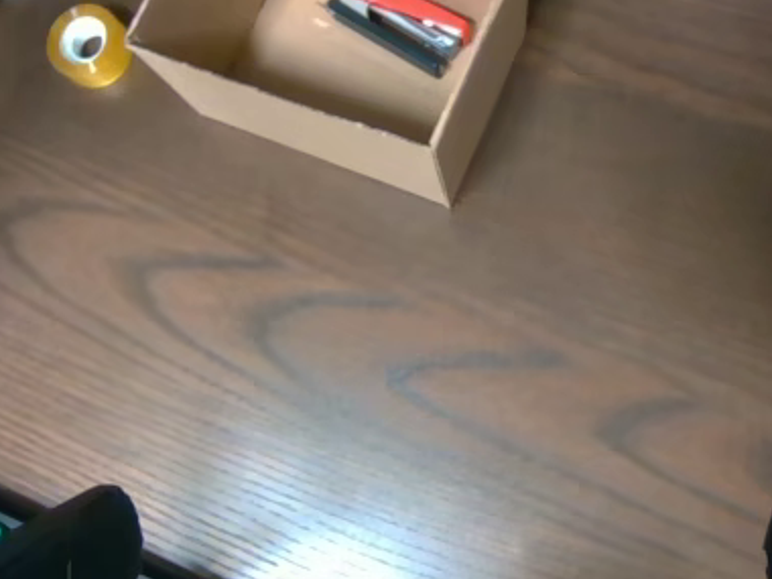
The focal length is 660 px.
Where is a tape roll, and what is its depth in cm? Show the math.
Position in the image: (90, 53)
Edge pixels: (59, 17), (118, 76)
Apparent size = sqrt((118 - 59)^2 + (76 - 17)^2) = 83 px
Physical size: about 5.8 cm
Depth = focal length * physical size / apparent size = 660 * 5.8 / 83 = 46.1 cm
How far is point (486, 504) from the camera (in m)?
0.402
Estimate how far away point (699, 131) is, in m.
0.428
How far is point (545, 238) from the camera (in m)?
0.426
